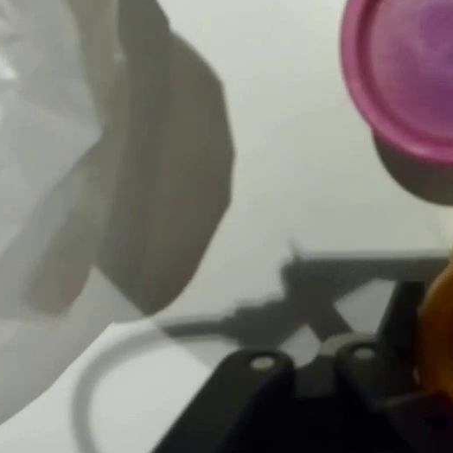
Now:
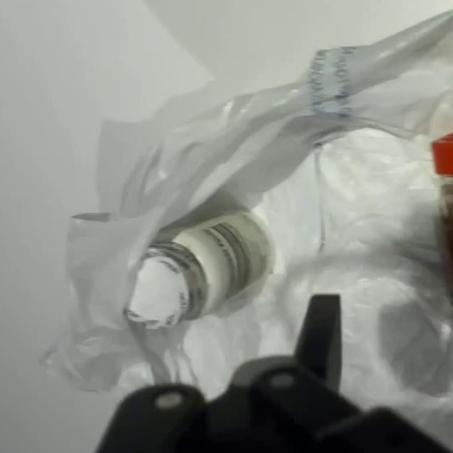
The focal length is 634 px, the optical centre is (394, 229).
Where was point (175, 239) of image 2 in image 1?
out of view
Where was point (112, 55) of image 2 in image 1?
out of view
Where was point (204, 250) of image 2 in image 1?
out of view
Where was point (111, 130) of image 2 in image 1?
out of view
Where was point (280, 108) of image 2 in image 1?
out of view
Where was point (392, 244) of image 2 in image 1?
out of view
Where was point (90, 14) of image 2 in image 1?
out of view
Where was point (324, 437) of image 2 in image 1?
on the gripper
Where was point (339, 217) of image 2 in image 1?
out of view
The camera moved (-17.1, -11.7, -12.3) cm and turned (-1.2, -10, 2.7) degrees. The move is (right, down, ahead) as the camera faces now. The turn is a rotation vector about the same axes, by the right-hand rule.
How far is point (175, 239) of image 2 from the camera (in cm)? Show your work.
Same point in image 1: out of view, so can't triangulate
Depth ≈ 29.7 cm
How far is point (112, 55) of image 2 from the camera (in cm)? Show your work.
Same point in image 1: out of view, so can't triangulate
Depth ≈ 35.9 cm
